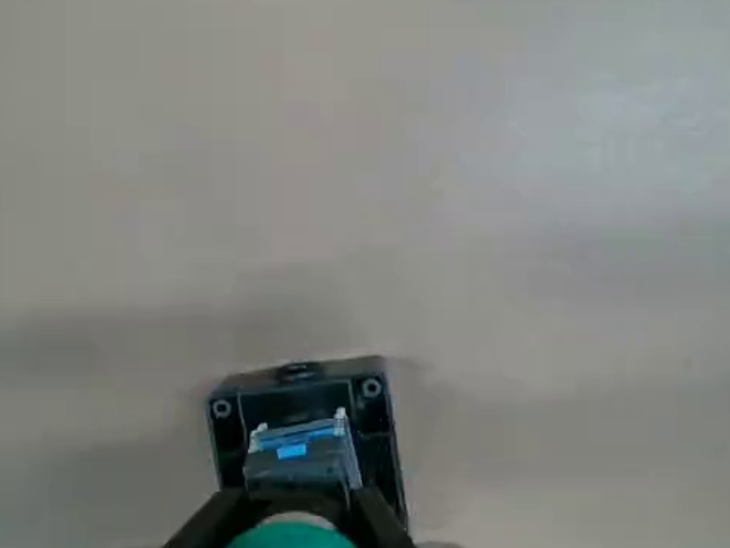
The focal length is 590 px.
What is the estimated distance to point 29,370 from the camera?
0.255 m

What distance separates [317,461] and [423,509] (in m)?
0.132

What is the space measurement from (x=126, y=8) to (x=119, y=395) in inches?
6.54

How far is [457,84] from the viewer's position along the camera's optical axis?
24.7 centimetres

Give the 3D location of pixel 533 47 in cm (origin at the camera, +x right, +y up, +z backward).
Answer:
(6.8, 9.2, -24.6)

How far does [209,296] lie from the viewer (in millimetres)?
253

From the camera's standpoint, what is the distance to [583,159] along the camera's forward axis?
0.248 meters

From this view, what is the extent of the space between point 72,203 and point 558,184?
207 mm

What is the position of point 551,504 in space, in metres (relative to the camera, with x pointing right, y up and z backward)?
(0.081, -0.101, -0.257)

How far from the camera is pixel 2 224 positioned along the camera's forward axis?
0.824 ft

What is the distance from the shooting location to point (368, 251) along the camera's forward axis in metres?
0.251

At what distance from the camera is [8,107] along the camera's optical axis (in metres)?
0.248

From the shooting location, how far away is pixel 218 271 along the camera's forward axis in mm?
252

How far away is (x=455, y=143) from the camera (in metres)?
0.249

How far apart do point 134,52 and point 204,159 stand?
0.175 ft

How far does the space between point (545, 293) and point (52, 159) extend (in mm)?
219

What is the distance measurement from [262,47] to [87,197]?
9.8 cm

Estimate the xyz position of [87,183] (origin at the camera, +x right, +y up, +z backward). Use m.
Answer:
(-0.120, 0.039, -0.250)
